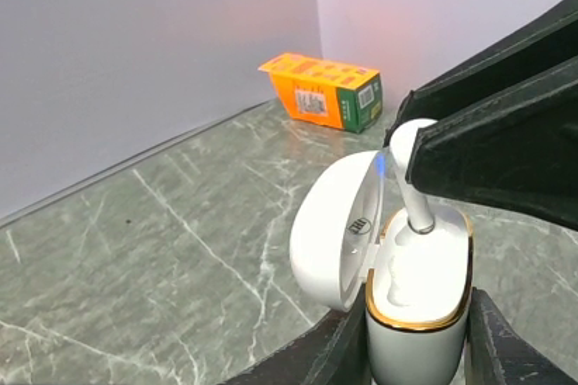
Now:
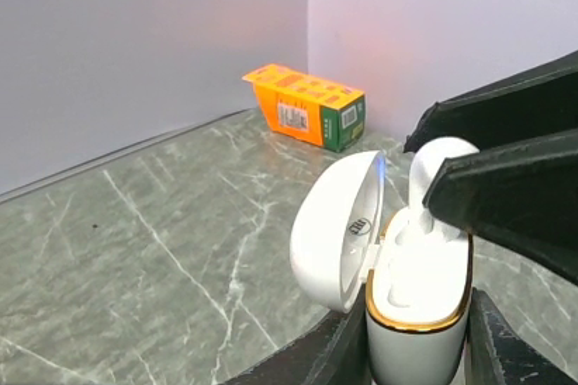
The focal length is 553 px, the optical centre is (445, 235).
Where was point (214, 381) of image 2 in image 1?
[250, 359]
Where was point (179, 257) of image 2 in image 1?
[210, 244]
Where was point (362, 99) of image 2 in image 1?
[377, 77]
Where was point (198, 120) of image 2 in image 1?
[220, 115]
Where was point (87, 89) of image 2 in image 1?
[111, 91]
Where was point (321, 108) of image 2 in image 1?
[337, 91]
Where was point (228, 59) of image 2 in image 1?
[243, 52]
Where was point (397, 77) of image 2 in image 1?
[411, 54]
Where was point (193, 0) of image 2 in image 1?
out of view
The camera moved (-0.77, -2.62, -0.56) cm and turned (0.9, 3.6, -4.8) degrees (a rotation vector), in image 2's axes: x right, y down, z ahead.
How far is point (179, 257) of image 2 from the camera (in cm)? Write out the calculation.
Same point in image 1: (210, 244)
Lens distortion: small
With the camera's turn undone = (210, 244) rotated by (-0.9, -3.6, 4.8) degrees = (168, 231)
Disparity in y = 231 − 257 = -26 px
Pixels from centre = 231 − 235 = -4 px
Depth = (focal length × move down − pixels from centre × move ahead) / disparity = (553 × (-2.62) − (-4) × (-0.56)) / (-26) = (-1448.86 − 2.24) / (-26) = -1451.1 / (-26) = 55.8 cm
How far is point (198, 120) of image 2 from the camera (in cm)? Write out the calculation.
Same point in image 1: (220, 115)
Lens distortion: small
With the camera's turn undone = (220, 115) rotated by (-0.9, -3.6, 4.8) degrees = (190, 101)
Disparity in y = 101 − 120 = -19 px
Pixels from centre = 101 − 235 = -134 px
Depth = (focal length × move down − pixels from centre × move ahead) / disparity = (553 × (-2.62) − (-134) × (-0.56)) / (-19) = (-1448.86 − 75.04) / (-19) = -1523.9 / (-19) = 80.2 cm
